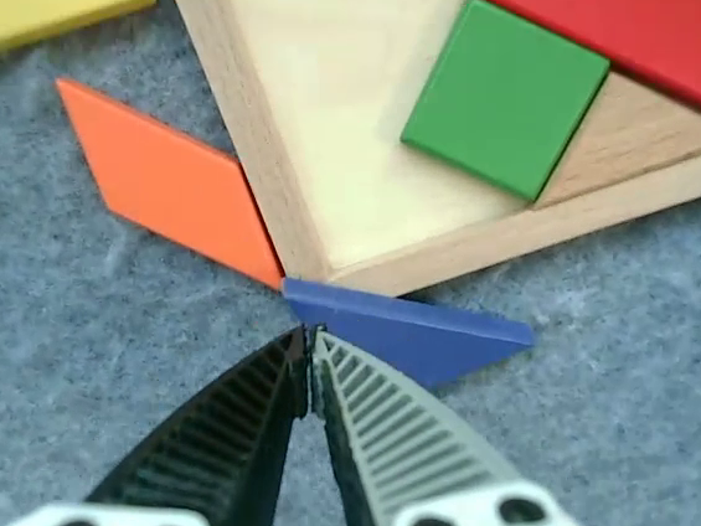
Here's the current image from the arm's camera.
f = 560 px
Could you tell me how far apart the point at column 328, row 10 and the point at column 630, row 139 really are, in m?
0.076
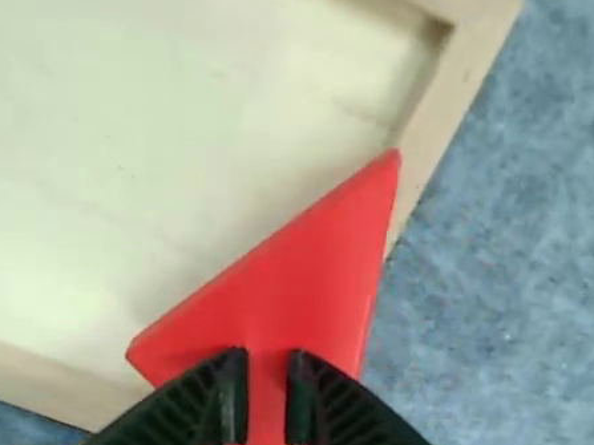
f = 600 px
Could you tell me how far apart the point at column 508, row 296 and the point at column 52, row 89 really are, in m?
0.106
